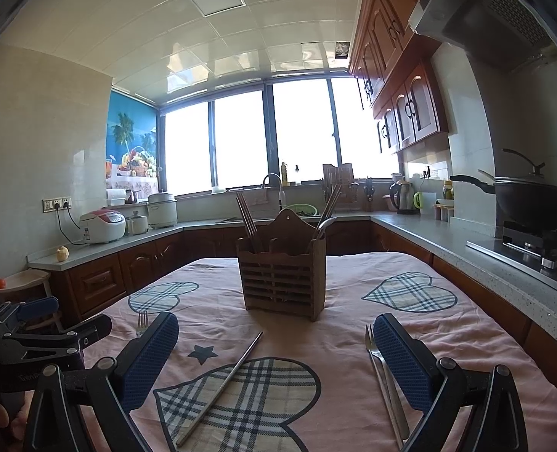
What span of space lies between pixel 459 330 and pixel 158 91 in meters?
2.986

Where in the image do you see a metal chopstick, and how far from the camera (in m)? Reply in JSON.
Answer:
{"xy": [219, 390], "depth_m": 0.213}

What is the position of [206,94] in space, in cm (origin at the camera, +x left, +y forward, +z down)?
(82.6, 235.2, -155.8)

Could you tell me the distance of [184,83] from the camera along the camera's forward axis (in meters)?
2.088

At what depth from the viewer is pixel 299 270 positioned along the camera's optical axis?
377 millimetres

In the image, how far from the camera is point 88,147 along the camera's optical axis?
1.332 m

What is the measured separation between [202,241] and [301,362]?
64.61 inches

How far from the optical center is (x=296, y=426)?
6.41 inches

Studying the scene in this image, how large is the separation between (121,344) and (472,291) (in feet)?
2.334

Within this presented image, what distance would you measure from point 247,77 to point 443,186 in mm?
2196

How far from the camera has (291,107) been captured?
227.5 centimetres

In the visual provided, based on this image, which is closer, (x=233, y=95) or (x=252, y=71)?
(x=252, y=71)

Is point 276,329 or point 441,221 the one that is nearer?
point 276,329

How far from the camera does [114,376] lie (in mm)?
53

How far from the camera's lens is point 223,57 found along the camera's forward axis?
170.1 cm

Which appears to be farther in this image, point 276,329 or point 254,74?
point 254,74

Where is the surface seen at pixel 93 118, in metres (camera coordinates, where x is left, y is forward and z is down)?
(1.506, 1.338, -0.935)

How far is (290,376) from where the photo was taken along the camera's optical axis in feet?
0.786
